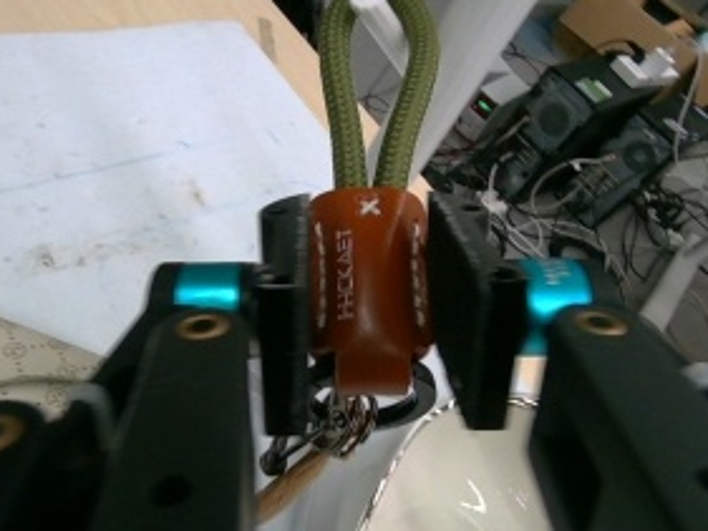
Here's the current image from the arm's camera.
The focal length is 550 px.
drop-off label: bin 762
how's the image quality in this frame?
The image is a bit soft and grainy, but the main objects are still clear.
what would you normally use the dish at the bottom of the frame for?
Holding food or small items
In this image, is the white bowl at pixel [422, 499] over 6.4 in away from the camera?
Yep
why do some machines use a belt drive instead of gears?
Belts run quietly, absorb shock and can link shafts that are far apart without lubrication.
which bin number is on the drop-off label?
Bin 762
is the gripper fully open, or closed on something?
Closed on something
